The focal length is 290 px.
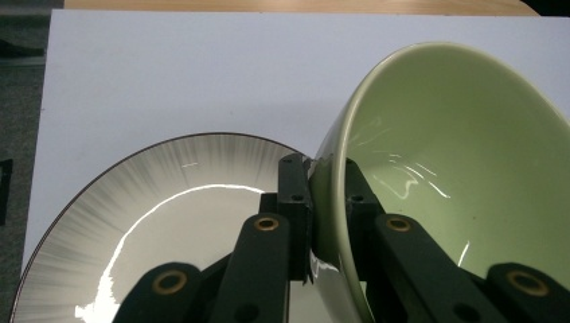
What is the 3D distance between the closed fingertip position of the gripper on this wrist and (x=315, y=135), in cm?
14.3

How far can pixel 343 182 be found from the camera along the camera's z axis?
78 mm

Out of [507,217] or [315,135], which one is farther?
[315,135]

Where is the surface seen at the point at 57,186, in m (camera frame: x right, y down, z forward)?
(-0.145, 0.016, 0.184)

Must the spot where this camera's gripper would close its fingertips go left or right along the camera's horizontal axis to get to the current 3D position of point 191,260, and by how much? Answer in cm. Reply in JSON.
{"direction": "left", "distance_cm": 6.5}

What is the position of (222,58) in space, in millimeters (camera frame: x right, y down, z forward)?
(-61, -100, 281)

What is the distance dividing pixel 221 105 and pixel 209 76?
1.45 inches

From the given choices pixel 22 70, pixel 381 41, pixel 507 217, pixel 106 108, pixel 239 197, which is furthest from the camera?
pixel 22 70

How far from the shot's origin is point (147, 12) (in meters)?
0.294

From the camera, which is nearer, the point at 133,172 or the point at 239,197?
the point at 133,172

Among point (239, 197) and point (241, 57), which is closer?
point (239, 197)

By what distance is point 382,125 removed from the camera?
160mm

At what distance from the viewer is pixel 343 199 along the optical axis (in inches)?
3.00

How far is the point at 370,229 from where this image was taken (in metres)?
0.074

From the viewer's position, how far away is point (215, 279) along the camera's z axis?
67 millimetres

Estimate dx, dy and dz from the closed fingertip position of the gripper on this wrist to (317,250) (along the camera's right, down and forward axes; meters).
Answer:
(0.000, 0.018, -0.029)

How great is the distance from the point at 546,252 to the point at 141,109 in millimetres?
265

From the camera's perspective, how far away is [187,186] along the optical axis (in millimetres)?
193

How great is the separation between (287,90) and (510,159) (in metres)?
0.182

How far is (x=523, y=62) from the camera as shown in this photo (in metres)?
0.408

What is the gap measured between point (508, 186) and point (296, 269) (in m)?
0.142

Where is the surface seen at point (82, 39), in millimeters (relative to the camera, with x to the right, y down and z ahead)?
(-179, -108, 256)

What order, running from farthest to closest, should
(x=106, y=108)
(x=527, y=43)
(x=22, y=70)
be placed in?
(x=22, y=70) → (x=527, y=43) → (x=106, y=108)

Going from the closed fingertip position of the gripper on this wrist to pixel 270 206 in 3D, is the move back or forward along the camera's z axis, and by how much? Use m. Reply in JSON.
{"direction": "back", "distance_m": 0.025}

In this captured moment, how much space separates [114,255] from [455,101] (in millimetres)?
202

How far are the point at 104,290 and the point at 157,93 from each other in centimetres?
15.2

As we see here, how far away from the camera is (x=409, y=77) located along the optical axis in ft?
0.430
